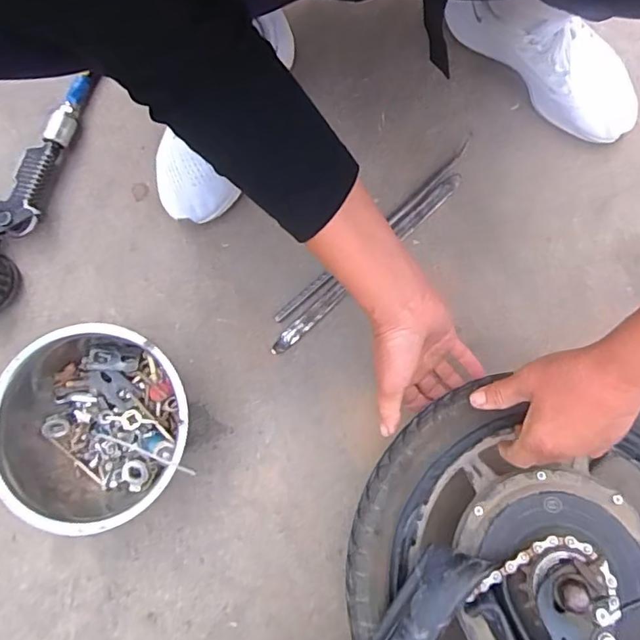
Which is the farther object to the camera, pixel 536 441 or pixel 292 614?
pixel 292 614

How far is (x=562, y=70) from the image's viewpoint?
0.507 metres

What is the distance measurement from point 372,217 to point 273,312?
22.0 cm

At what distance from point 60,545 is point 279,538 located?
0.220m

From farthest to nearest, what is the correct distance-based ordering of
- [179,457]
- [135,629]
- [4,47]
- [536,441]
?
1. [135,629]
2. [179,457]
3. [536,441]
4. [4,47]

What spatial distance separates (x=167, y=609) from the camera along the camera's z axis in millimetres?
564

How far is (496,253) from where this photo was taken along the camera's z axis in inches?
22.36

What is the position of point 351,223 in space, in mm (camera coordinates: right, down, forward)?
(27, -75, 391)

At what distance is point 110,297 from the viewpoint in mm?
609

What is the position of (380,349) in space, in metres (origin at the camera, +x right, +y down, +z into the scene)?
(0.053, 0.023, 0.428)

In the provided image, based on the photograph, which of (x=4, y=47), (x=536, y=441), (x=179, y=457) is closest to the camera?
(x=4, y=47)

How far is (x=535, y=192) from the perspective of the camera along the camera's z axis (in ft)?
1.872

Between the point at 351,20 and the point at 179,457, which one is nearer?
the point at 179,457

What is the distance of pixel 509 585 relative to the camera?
400 mm

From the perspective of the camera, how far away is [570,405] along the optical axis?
13.57 inches

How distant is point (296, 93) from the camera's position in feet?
1.222

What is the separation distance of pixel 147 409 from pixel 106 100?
36.0 centimetres

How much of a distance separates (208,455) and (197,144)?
334 mm

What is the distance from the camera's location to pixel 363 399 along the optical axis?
22.67 inches

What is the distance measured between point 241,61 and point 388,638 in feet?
1.416

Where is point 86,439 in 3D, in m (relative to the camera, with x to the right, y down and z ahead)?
(-0.227, 0.116, 0.557)

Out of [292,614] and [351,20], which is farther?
[351,20]

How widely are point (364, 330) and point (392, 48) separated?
35.3 centimetres
